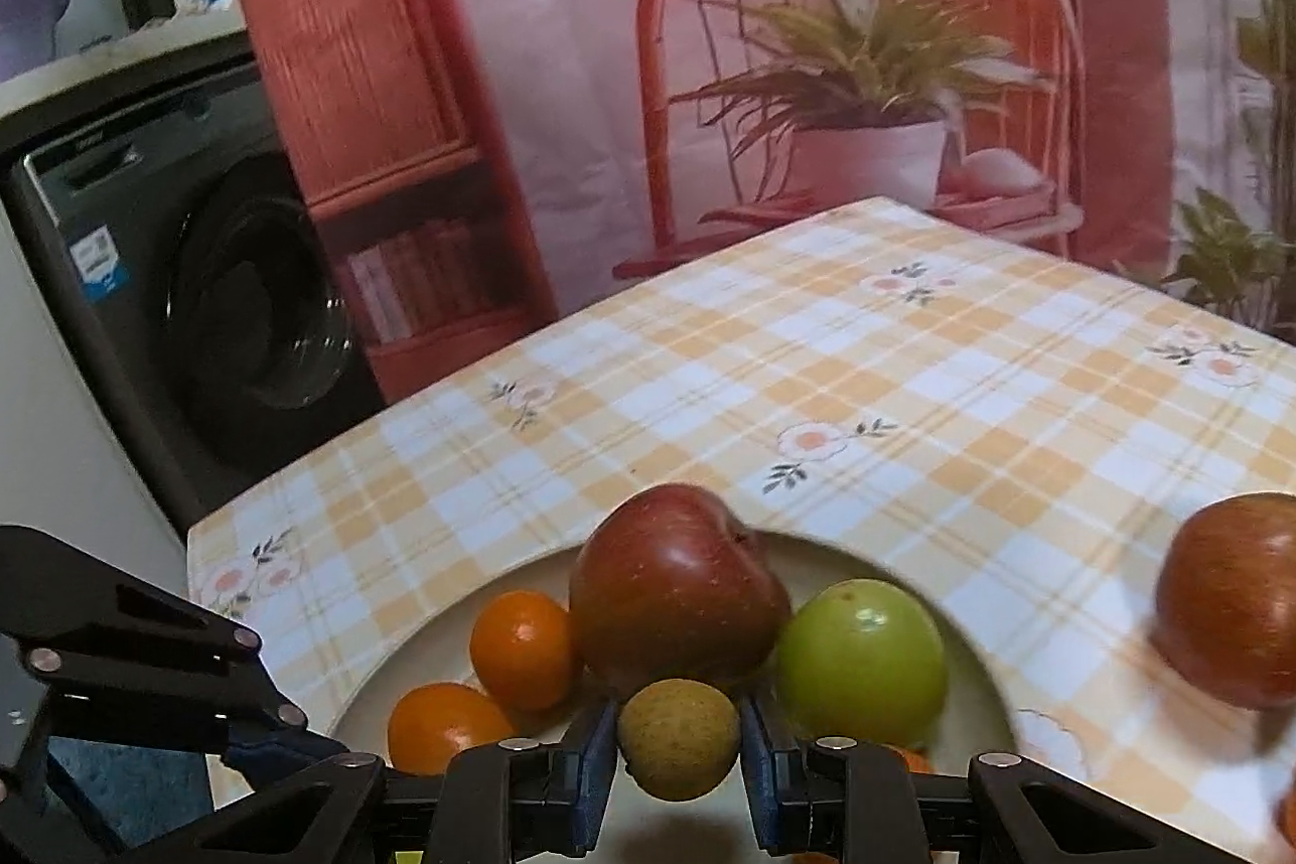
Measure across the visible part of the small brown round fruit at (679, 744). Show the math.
Real span ≈ 2.5 cm
Edges: (679, 679), (679, 803)
Span in the image = 803 - 679 = 124 px
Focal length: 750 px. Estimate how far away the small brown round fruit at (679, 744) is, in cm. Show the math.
Distance = focal length * real span / span in the image = 750 * 2.5 / 124 = 15.1 cm
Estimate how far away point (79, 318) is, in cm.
67.3
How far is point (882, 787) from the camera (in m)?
0.088
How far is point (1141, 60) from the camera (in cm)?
50.9
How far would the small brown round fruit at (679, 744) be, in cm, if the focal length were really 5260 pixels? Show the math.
Distance = focal length * real span / span in the image = 5260 * 2.5 / 124 = 106.0 cm
